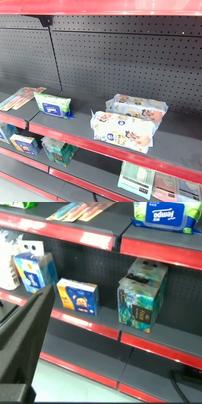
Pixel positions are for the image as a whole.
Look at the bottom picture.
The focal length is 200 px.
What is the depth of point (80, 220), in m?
0.567
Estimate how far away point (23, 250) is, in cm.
80.2
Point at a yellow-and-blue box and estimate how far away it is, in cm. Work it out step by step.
Location: (78, 296)
Edges: (58, 293), (98, 300)
Span in the image = √((98 − 58)² + (300 − 293)²) = 41 px
True span ≈ 15.9 cm
Distance = focal length × true span ÷ span in the image = 200 × 15.9 ÷ 41 = 77.6 cm
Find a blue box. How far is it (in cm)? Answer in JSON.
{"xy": [35, 272], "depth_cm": 78.5}
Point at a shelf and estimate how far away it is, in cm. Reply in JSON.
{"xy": [196, 257], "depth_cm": 45.8}
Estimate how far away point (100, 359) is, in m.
1.030
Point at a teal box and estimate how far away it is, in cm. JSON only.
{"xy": [142, 296], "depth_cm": 64.6}
